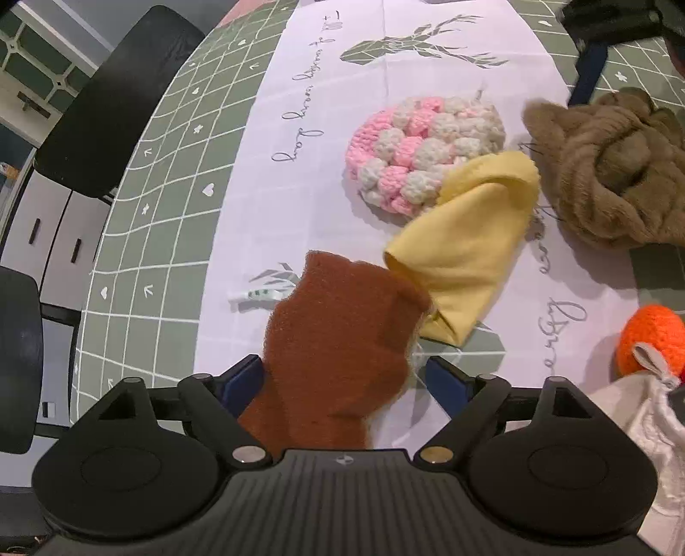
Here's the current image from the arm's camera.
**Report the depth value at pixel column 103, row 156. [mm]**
360 mm

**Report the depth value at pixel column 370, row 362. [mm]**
123 mm

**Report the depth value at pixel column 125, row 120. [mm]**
360 mm

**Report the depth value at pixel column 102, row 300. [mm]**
277 mm

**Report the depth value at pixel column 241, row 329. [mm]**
204 mm

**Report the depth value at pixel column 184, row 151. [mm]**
297 mm

